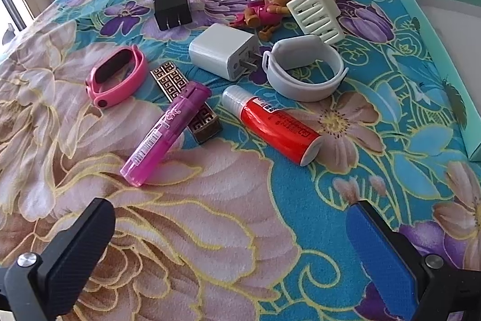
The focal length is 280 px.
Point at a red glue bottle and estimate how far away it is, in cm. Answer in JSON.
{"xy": [274, 123], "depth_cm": 16.3}
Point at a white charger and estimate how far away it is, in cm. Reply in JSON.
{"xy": [223, 50], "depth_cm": 20.9}
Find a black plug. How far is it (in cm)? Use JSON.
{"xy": [170, 6], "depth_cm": 27.2}
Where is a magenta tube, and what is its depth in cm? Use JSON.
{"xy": [166, 132], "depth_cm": 17.4}
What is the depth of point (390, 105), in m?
0.184
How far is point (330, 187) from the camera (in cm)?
15.3
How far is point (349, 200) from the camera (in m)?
0.145
